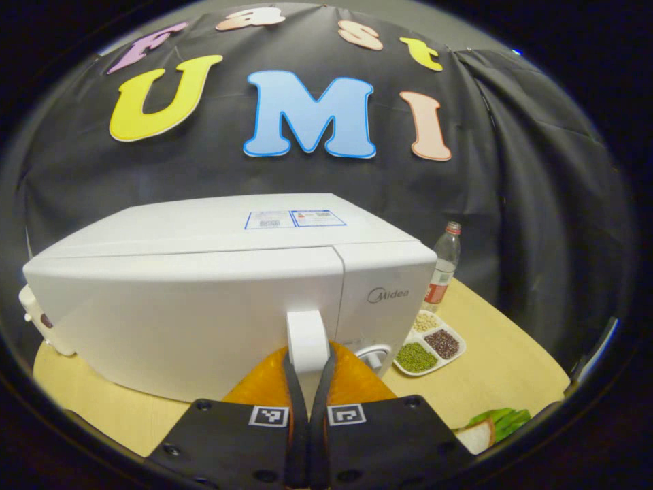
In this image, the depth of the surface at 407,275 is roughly 14 cm.
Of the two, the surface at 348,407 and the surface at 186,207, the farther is the surface at 186,207.
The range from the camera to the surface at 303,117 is 47 cm.
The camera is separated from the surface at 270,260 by 12 cm.
